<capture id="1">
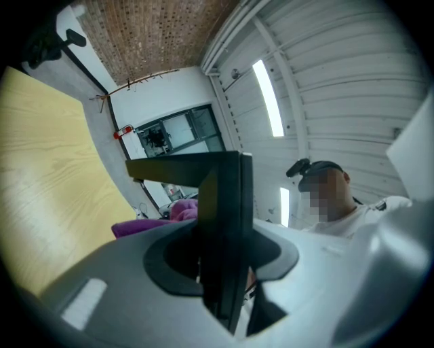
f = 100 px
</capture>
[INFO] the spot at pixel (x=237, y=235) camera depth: 7 centimetres.
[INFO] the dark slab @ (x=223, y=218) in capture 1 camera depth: 7 centimetres.
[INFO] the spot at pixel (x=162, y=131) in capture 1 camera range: 231 centimetres.
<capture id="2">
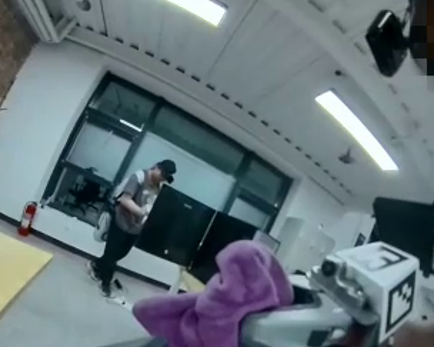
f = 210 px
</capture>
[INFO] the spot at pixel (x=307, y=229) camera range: 303 centimetres.
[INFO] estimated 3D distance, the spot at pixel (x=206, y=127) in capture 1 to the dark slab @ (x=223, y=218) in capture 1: 306 centimetres.
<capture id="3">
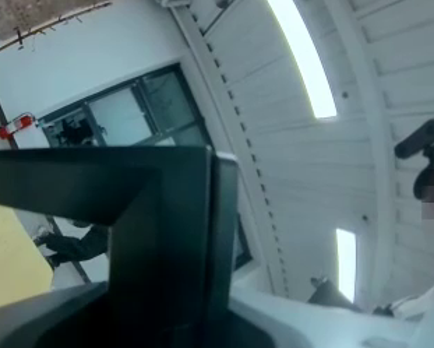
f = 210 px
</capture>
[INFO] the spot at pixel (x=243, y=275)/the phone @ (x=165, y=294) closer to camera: The phone @ (x=165, y=294).
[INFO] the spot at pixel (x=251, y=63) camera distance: 231 centimetres.
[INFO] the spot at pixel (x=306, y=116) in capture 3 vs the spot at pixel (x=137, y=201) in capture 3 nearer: The spot at pixel (x=137, y=201) in capture 3.
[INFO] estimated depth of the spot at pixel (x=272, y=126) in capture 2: 321 centimetres.
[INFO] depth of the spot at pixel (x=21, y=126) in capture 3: 154 centimetres.
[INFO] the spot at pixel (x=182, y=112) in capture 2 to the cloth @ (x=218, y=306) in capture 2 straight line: 344 centimetres.
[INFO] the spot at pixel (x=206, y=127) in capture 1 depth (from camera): 282 centimetres.
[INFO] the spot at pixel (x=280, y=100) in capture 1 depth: 135 centimetres.
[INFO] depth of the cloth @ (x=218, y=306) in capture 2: 14 centimetres.
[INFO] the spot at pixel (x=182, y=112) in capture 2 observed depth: 338 centimetres.
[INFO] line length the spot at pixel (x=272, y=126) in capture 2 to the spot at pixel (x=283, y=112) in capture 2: 42 centimetres.
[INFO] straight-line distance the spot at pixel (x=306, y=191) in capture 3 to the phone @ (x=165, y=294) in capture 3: 266 centimetres.
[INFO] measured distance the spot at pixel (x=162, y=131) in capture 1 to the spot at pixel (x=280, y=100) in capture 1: 265 centimetres.
